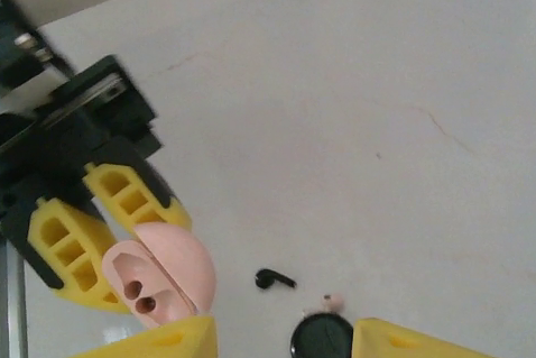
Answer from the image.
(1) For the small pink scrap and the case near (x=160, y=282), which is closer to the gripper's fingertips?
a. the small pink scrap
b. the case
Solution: b
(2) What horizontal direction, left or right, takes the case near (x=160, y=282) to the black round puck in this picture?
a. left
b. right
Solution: b
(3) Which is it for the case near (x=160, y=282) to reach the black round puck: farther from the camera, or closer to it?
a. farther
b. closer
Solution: a
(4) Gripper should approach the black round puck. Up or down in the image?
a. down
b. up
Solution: a
